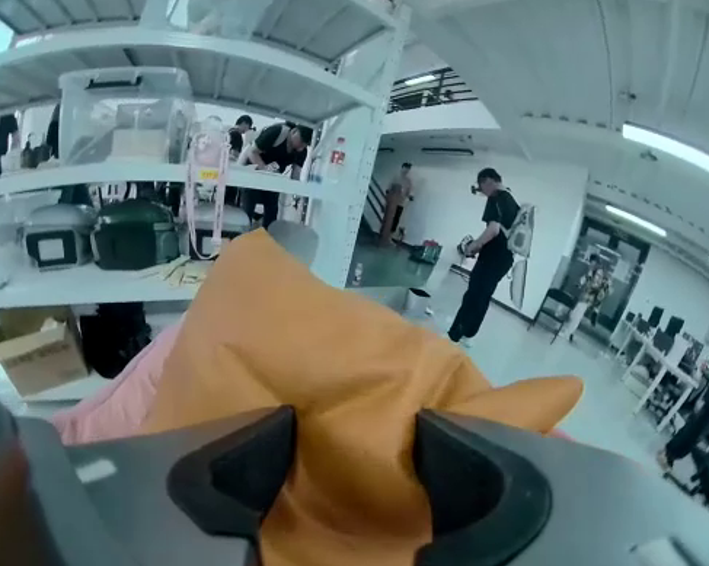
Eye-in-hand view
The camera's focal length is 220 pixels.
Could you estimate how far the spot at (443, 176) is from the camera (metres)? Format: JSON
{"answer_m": 3.98}
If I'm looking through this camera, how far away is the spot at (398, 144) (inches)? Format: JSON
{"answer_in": 185}
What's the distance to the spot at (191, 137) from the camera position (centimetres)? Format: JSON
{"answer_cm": 55}
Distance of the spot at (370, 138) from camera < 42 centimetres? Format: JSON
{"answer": false}
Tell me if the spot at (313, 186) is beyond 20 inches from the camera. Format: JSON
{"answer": true}
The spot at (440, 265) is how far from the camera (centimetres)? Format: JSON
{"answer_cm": 405}
